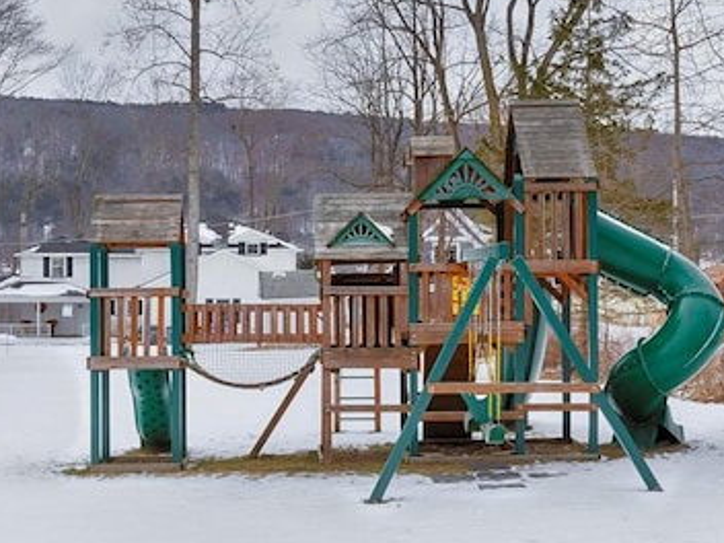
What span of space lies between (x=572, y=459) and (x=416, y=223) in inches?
125

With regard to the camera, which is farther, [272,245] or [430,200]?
[272,245]

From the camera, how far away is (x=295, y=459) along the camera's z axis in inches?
476

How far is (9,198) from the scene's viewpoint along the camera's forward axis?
75307mm

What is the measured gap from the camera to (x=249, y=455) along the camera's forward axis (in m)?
12.4

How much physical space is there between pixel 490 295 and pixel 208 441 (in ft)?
15.4

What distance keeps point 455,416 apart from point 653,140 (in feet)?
50.9

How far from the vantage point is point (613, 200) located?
76.0 feet

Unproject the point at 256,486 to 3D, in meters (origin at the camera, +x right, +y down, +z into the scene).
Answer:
(-1.05, 2.14, 10.46)

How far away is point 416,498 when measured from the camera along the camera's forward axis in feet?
31.2

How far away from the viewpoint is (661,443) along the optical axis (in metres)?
12.6

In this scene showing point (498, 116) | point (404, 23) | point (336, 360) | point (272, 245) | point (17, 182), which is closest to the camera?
point (336, 360)

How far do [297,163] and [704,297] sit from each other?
5764 cm

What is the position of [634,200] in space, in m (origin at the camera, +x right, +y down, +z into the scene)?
(6.00, -1.56, 23.12)

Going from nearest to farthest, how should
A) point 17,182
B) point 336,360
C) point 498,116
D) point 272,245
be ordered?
point 336,360 < point 498,116 < point 272,245 < point 17,182

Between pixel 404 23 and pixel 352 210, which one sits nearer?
pixel 352 210

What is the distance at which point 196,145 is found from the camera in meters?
30.2

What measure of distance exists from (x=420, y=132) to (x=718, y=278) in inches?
673

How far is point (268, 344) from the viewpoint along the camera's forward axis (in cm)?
1236

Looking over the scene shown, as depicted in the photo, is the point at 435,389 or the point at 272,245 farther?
the point at 272,245

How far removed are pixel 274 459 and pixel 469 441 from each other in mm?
2436

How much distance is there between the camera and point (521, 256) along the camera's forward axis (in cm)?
1087

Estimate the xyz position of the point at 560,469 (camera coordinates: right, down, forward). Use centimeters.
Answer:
(209, 209, 1100)
